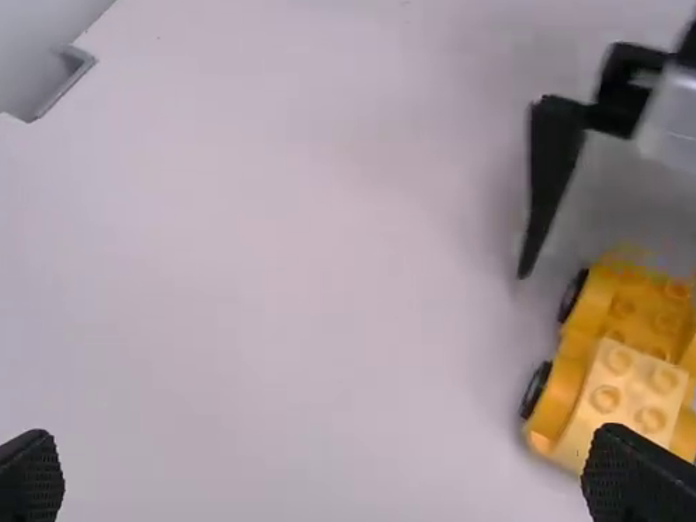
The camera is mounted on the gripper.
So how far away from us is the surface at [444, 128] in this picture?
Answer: 12.4 in.
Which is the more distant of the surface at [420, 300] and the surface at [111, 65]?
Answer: The surface at [111, 65].
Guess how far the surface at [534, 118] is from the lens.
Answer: 8.5 in.
